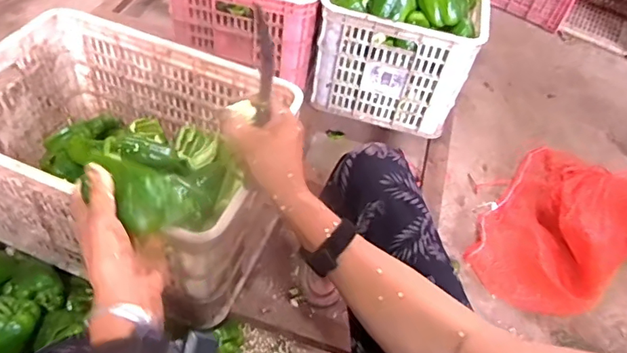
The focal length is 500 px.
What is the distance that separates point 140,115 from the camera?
1.024 metres

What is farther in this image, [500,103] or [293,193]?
[500,103]

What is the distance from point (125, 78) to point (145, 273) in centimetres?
63.5

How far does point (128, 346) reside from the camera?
0.399 m

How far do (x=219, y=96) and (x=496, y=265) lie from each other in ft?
2.200

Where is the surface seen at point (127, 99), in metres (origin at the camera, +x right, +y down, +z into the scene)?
(-0.384, -0.159, 1.013)

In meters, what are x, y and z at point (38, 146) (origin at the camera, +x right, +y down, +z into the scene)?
(-0.542, -0.058, 0.965)

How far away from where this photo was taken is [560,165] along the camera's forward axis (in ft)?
4.043

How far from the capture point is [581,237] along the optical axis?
101.0 centimetres

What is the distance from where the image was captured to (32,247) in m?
0.876

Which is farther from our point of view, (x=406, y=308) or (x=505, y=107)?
(x=505, y=107)

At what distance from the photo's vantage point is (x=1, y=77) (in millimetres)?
835

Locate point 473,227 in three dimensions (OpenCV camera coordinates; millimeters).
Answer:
(361, 115, 1148)

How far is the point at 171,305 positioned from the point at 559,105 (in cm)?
108.7

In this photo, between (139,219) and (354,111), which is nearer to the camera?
(139,219)

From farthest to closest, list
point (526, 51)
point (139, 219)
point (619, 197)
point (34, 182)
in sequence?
point (526, 51) > point (619, 197) > point (34, 182) > point (139, 219)

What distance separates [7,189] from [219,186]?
1.052ft

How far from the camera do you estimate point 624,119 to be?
1.273m

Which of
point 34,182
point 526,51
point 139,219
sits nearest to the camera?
point 139,219

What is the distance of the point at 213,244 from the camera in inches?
25.54

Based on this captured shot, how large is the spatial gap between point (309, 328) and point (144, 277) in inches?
18.88

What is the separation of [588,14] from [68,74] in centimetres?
137.4

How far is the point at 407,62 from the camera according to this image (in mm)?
1036
